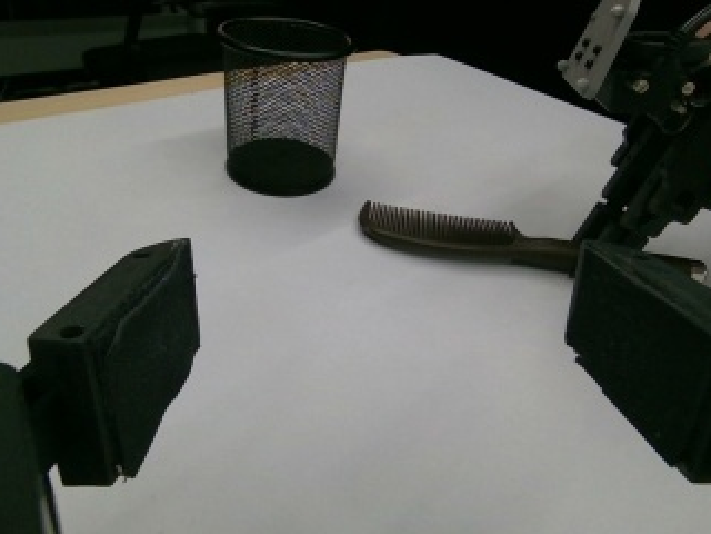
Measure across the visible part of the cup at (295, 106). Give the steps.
True size ≈ 7.6 cm
Endpoints: (225, 106), (338, 106)
Size in pixels = 338 − 225 = 113 px
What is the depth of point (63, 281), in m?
0.253
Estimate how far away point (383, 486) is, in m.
0.189
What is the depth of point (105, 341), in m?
0.066
